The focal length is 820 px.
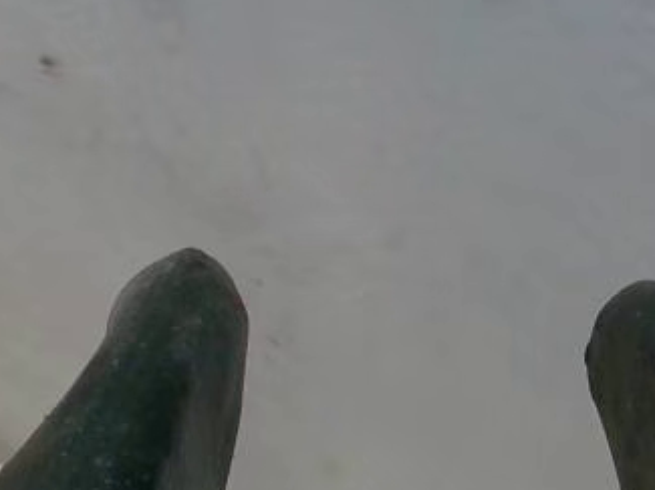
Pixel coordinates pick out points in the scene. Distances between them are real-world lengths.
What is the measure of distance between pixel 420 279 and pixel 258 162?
3.54 inches

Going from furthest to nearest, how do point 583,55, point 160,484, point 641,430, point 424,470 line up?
point 424,470 > point 583,55 > point 641,430 > point 160,484

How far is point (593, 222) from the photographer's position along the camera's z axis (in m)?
0.272

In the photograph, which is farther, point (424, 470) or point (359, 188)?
point (424, 470)

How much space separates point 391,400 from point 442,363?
46 millimetres

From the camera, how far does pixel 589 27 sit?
24.4cm

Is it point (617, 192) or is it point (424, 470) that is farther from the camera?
point (424, 470)

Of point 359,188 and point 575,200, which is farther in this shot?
point 359,188

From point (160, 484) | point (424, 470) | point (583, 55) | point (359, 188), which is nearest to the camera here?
point (160, 484)

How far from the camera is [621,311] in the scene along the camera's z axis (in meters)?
0.095

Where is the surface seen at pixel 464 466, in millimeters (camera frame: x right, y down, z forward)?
(65, 105, 377)

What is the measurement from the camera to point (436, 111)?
291 mm

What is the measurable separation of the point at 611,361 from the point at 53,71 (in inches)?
15.47

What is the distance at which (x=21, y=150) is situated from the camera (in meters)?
0.500

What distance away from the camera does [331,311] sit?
0.383 metres

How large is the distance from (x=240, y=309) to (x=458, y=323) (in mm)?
245

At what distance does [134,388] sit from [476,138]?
23.2 centimetres

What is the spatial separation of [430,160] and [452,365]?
9.7 cm

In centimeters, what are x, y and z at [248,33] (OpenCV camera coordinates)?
(-3.1, -8.4, 33.0)

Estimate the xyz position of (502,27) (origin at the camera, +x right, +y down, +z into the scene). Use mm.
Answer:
(56, -69, 260)

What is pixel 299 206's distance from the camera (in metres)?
0.361

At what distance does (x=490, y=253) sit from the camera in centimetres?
30.7

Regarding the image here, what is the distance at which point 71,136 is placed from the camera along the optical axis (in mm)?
453
